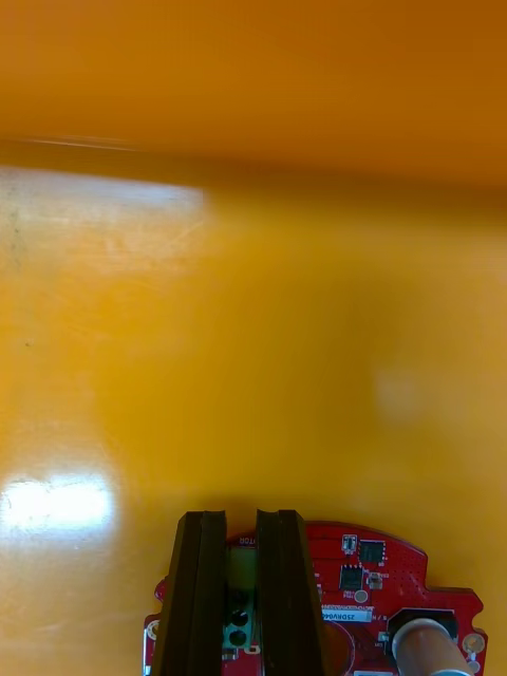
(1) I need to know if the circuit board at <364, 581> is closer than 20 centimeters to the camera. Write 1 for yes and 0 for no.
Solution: 1
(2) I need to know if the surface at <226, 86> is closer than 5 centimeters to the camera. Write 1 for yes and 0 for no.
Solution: 0
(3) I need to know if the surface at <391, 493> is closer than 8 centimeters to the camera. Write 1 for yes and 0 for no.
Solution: 0
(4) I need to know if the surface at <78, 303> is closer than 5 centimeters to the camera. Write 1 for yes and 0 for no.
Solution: 0
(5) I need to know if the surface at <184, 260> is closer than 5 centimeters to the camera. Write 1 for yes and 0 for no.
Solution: 0
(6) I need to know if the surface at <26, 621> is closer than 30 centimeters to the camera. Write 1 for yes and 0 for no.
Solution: 1
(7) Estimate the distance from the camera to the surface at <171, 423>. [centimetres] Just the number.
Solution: 10.1
